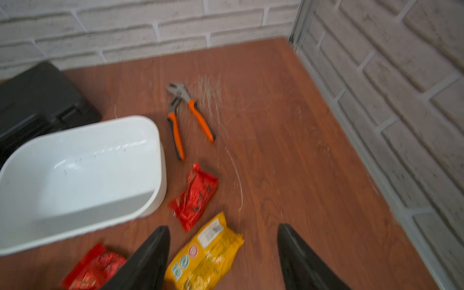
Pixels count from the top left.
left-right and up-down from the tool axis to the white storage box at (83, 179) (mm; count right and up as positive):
(-270, -108)
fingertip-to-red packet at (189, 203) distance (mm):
189
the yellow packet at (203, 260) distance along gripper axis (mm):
73
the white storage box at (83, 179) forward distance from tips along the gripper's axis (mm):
181
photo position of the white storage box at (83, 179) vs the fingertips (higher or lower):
higher
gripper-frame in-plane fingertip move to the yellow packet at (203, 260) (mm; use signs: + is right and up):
(-30, -153)
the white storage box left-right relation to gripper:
left
